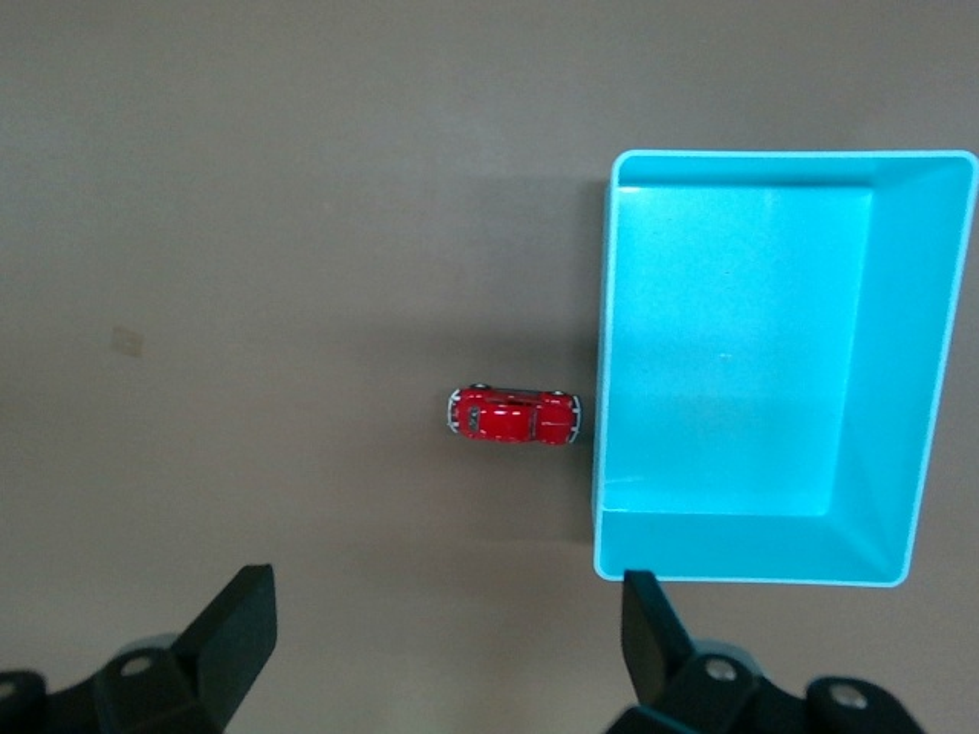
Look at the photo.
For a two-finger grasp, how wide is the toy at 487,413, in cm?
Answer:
approximately 4.4 cm
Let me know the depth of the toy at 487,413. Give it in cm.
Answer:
approximately 50.4 cm
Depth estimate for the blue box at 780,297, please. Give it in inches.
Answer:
approximately 19.8 in
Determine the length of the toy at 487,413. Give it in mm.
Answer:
approximately 117 mm
